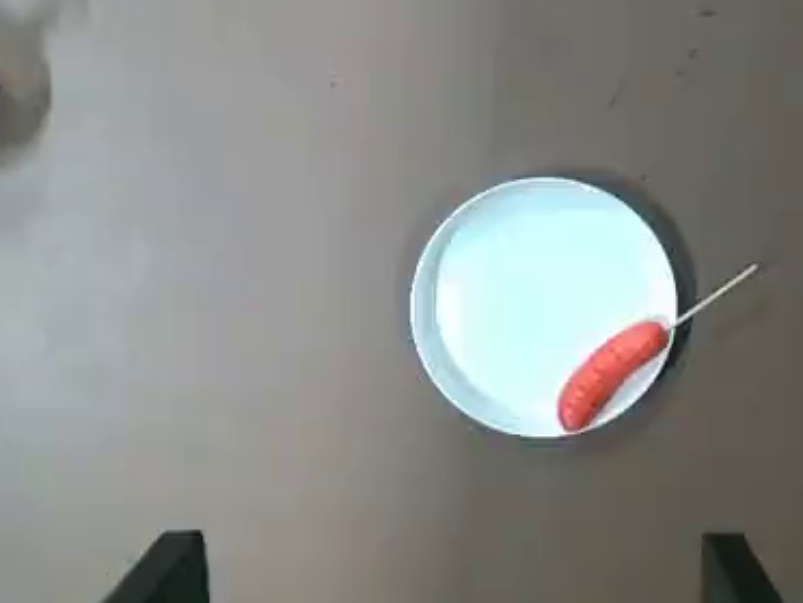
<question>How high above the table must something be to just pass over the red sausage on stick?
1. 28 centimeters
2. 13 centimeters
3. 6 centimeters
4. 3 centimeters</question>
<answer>4.</answer>
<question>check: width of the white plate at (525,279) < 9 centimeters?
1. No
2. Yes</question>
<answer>1.</answer>
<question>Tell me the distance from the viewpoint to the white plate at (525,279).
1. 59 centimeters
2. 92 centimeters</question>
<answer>1.</answer>
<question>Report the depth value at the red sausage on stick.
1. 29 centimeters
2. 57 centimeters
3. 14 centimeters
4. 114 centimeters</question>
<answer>2.</answer>
